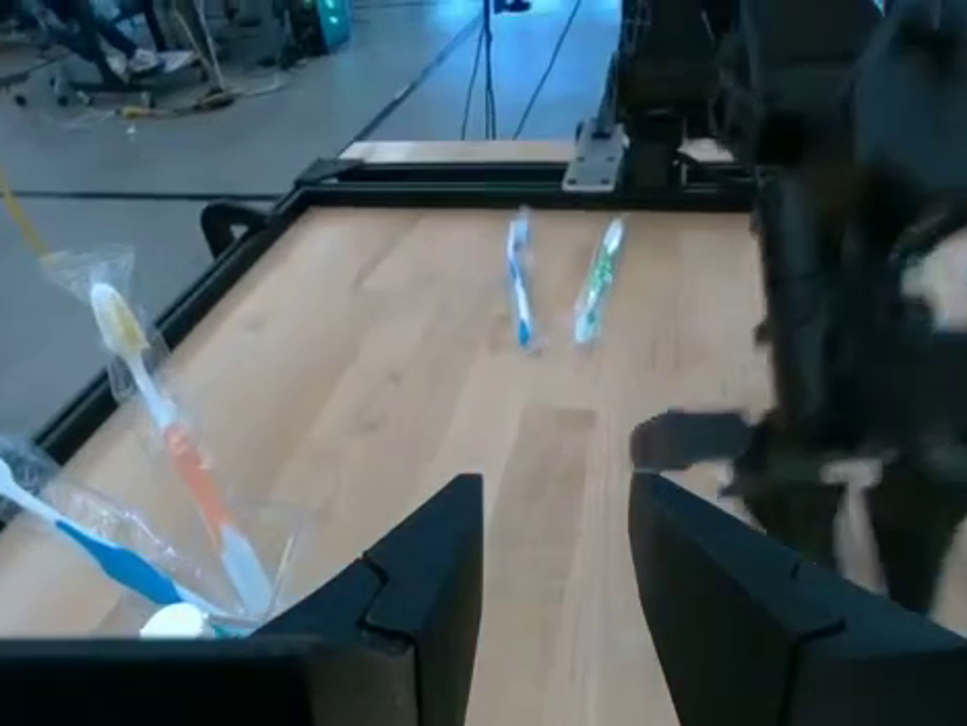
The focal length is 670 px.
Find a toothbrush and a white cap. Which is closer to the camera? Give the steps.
Toothbrush: at (120, 329), depth ≈ 26.4 cm
White cap: at (180, 621), depth ≈ 23.5 cm
Comparison: 23.5 < 26.4
Closer to the camera: white cap
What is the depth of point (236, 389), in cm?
49.1
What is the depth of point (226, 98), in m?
3.884
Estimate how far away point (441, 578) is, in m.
0.070
